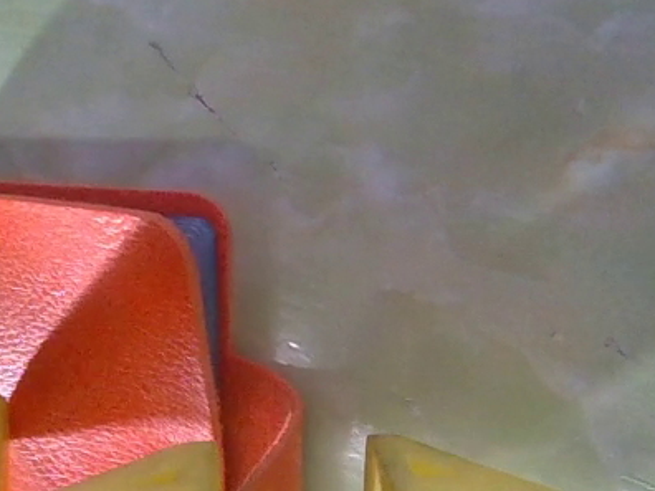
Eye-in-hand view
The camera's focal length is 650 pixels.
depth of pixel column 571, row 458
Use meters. 0.106 meters
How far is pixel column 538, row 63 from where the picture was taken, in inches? 3.8 inches
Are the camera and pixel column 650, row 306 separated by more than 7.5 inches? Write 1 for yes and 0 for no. 0
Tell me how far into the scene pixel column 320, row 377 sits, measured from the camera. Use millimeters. 117 millimeters
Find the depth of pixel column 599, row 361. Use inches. 4.0 inches
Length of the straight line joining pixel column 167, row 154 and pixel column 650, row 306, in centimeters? 8.4 centimeters
